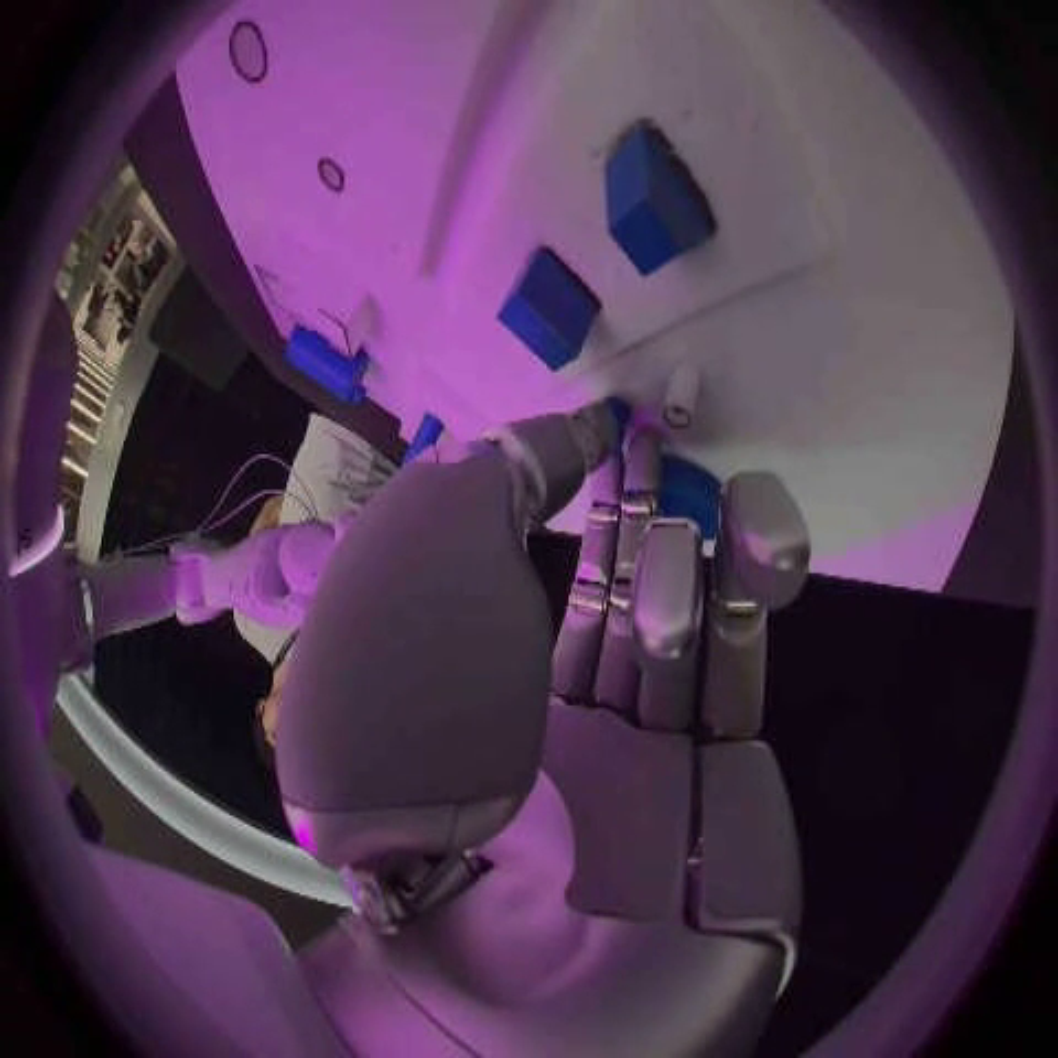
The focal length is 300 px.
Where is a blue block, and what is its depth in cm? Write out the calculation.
Location: (549, 307)
Edges: (520, 280), (583, 342)
Apparent size = sqrt((583 - 520)^2 + (342 - 280)^2) = 88 px
Physical size ≈ 2.1 cm
Distance from the camera = focal length * physical size / apparent size = 300 * 2.1 / 88 = 7.2 cm
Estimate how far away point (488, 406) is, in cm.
17.1
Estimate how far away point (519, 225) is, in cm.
6.9
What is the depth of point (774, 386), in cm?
7.4
